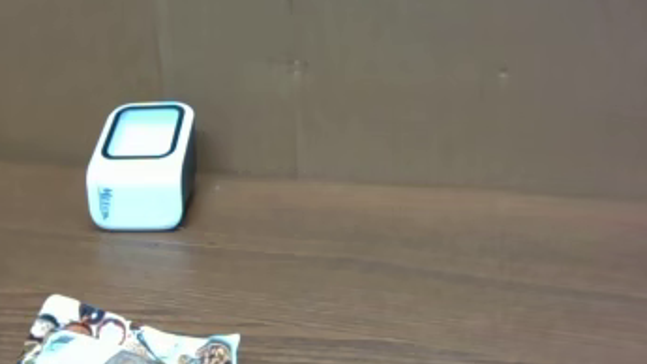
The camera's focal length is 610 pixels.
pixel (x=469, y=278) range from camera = 48 cm
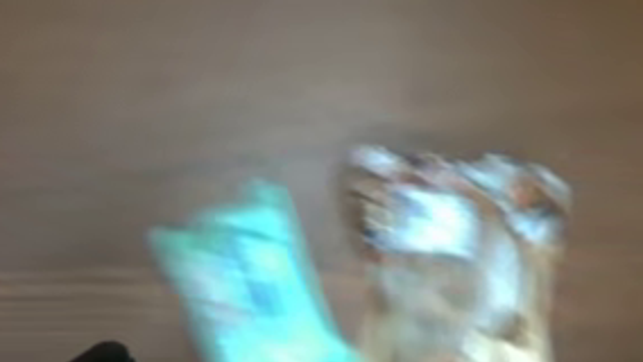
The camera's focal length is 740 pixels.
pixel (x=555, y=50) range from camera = 55 cm
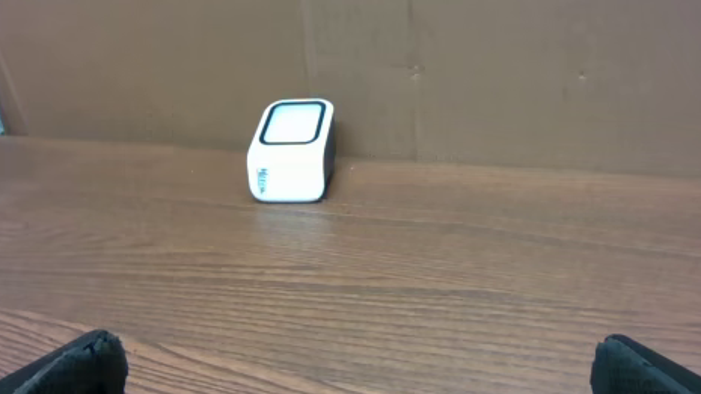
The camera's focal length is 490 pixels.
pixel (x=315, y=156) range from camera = 55 cm
